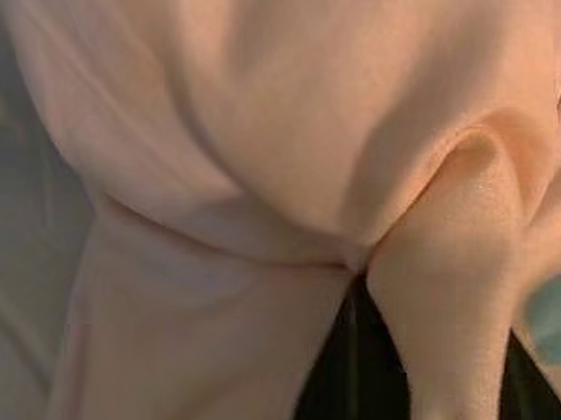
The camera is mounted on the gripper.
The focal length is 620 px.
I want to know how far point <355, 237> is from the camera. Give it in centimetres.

8.7 centimetres

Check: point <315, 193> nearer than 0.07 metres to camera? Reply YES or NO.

NO

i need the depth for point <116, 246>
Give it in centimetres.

12.6 centimetres

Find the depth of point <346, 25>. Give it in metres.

0.079 metres

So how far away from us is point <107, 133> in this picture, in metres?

0.098 metres

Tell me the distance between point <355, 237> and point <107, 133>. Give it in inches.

1.6 inches

